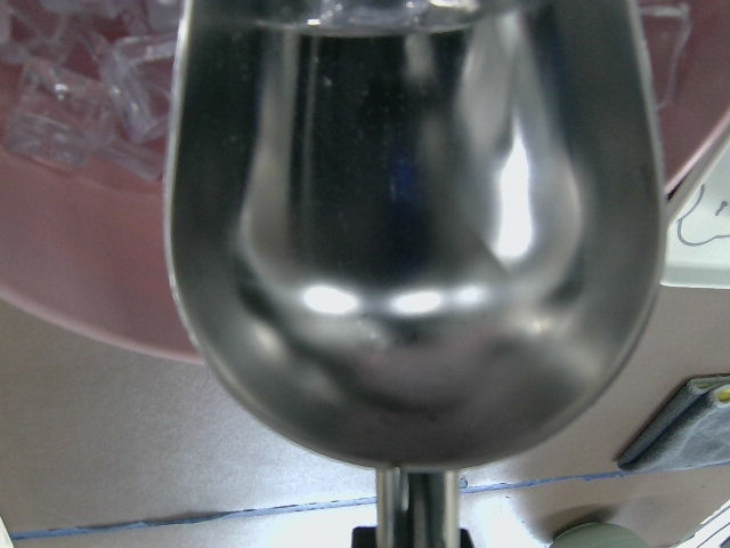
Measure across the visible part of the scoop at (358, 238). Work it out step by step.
True span ≈ 9.9 cm
Endpoints: (167, 238), (662, 238)
Span in pixels = 662 − 167 = 495 px
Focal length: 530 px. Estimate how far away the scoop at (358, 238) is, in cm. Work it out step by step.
Distance = focal length × true span / span in pixels = 530 × 9.9 / 495 = 10.6 cm
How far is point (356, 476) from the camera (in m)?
0.402
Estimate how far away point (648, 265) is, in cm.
10.4
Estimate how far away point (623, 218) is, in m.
0.107
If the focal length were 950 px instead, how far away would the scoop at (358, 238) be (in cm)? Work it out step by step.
Distance = focal length × true span / span in pixels = 950 × 9.9 / 495 = 19.0 cm
